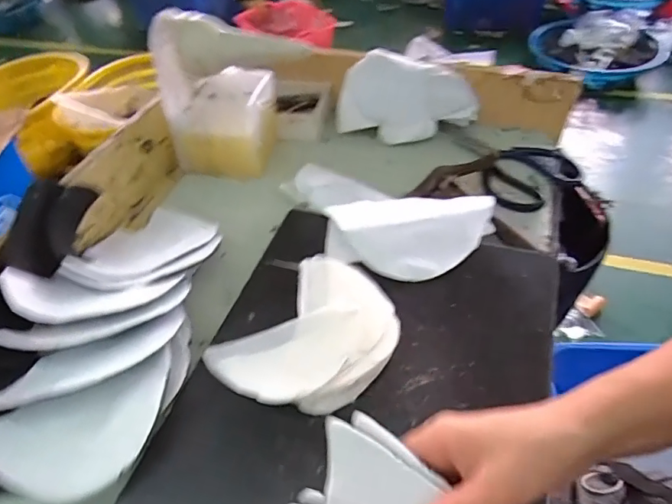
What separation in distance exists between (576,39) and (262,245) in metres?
2.303

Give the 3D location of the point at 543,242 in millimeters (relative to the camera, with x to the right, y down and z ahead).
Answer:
(237, -12, 573)

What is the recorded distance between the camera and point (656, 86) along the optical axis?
7.133ft

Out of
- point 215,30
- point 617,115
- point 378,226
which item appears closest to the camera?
point 378,226

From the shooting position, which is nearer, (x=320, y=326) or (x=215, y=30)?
(x=320, y=326)

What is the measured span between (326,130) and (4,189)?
3.558ft

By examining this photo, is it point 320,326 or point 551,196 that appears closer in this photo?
point 320,326

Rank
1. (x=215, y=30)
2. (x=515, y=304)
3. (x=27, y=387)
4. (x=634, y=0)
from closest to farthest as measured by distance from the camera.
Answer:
(x=27, y=387), (x=515, y=304), (x=215, y=30), (x=634, y=0)

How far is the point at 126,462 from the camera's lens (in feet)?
1.218

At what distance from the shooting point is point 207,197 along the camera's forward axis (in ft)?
2.145

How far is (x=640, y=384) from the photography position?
1.016ft

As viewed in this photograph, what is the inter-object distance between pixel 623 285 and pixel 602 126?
3.019ft

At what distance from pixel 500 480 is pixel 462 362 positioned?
155 millimetres

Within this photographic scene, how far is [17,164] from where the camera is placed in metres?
1.341

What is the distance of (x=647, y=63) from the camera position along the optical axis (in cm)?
219.0

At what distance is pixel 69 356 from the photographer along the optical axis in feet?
1.332

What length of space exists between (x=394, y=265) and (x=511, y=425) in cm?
22.9

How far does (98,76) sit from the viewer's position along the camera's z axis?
1860mm

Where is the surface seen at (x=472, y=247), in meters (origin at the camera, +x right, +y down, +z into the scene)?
(0.145, -0.005, 0.531)

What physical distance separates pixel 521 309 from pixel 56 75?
201.8 cm

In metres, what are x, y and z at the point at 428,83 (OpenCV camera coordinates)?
(0.126, -0.232, 0.674)

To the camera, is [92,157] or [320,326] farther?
[92,157]

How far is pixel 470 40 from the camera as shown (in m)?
2.490
